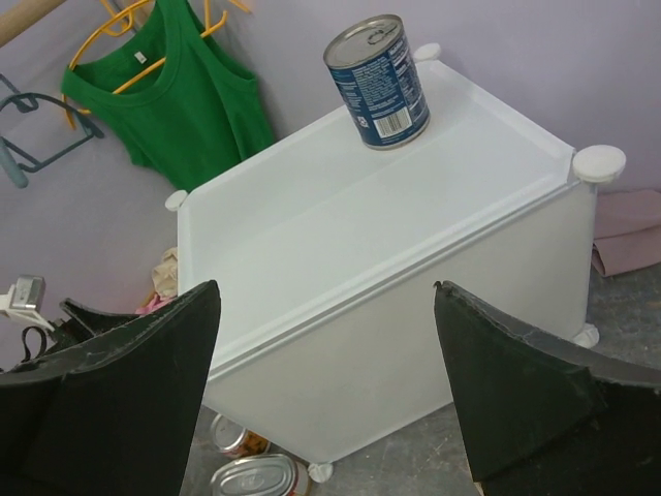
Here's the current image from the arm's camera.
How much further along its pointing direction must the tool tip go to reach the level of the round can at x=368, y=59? Approximately 29.3 centimeters.
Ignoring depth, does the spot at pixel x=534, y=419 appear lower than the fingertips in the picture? Yes.
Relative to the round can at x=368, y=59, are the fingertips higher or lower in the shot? Lower.
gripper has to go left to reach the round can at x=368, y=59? No.
